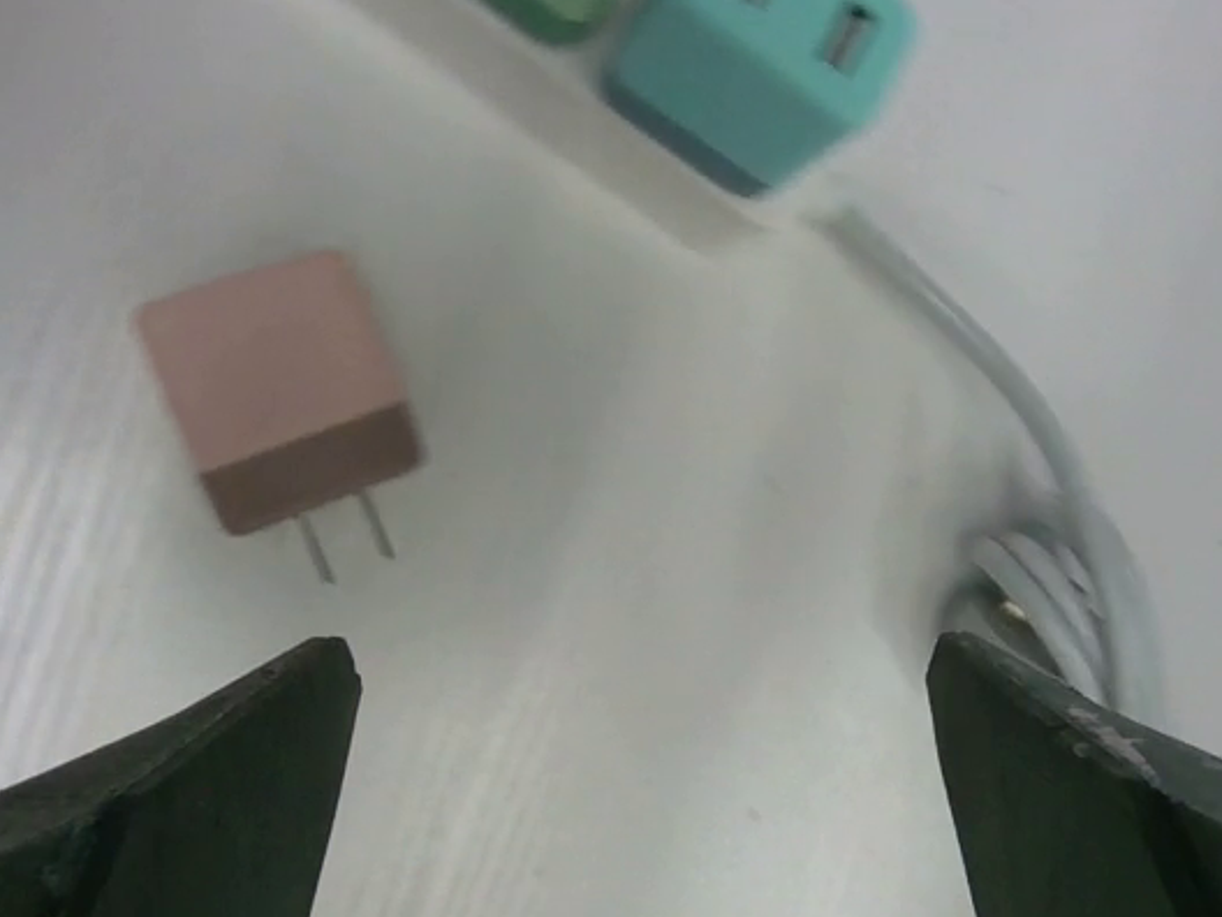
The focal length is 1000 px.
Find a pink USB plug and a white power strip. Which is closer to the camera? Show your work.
Pink USB plug: at (267, 348), depth ≈ 18.4 cm
White power strip: at (464, 42), depth ≈ 21.4 cm
Comparison: 18.4 < 21.4
Answer: pink USB plug
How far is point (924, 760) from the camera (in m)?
0.277
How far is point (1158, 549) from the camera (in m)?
0.300
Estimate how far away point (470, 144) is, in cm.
21.8
